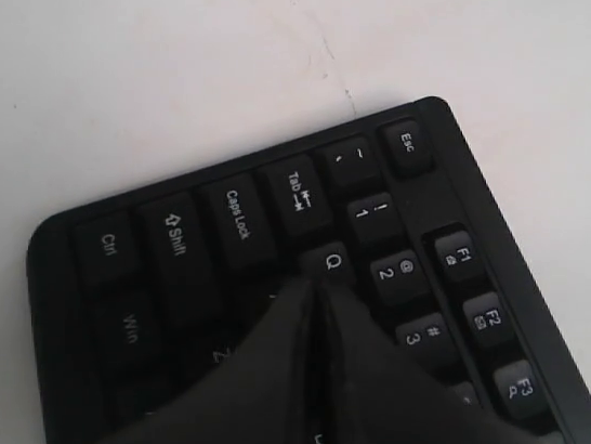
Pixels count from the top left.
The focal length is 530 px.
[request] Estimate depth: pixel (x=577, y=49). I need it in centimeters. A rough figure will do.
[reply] 20
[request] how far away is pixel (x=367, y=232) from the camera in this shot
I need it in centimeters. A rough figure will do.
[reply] 16
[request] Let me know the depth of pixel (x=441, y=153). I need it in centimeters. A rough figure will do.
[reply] 16
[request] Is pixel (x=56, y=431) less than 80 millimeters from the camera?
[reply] No
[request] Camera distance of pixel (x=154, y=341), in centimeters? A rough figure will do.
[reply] 15
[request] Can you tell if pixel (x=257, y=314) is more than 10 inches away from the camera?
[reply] No
